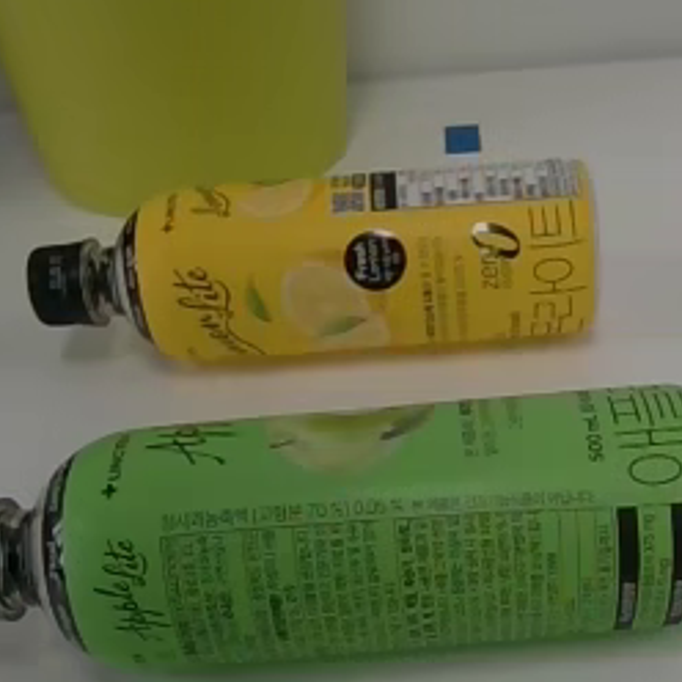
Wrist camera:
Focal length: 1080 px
Operator: check: width of the yellow-labelled bottle at <356, 268> < 0.03m? Return JSON.
Robot: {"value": false}
Operator: I'm curious how long the yellow-labelled bottle at <356, 268> is. Use m. Return JSON.
Robot: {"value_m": 0.202}
Operator: For this image, determine the depth of the green bottle at <386, 526>. Use m. Return JSON.
Robot: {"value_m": 0.254}
